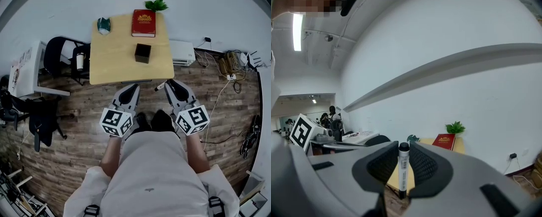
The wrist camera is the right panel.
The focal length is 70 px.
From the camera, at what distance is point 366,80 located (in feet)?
3.772

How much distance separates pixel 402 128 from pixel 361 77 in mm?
1202

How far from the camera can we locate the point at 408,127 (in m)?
0.987

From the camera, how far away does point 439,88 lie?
0.721m

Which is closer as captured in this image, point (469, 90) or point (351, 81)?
point (469, 90)

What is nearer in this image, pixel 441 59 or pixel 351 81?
pixel 441 59

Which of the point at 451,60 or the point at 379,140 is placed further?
the point at 379,140

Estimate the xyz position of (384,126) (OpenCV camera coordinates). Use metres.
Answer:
(-0.376, 0.308, 1.255)

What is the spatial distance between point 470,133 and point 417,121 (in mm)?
586

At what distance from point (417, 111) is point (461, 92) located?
19.90 inches

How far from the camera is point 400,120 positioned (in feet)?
3.434

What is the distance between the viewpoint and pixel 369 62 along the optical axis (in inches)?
42.13

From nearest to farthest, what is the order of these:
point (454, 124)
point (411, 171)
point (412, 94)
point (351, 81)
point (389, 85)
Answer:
point (411, 171) < point (454, 124) < point (412, 94) < point (389, 85) < point (351, 81)

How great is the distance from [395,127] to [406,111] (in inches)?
12.97

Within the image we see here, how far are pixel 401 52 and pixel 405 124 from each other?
2.948ft

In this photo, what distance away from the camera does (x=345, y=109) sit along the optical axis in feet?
7.486

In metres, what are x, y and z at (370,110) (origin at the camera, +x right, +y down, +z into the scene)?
(-0.744, 0.050, 1.448)

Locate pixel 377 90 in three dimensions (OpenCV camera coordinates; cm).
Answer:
(-46.2, -29.0, 113.4)

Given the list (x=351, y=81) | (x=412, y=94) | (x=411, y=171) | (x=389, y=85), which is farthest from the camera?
(x=351, y=81)

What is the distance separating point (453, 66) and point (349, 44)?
8.584ft

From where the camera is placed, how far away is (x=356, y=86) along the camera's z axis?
55.00 inches

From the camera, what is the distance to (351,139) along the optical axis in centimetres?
111.1

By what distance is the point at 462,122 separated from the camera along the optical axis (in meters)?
0.644
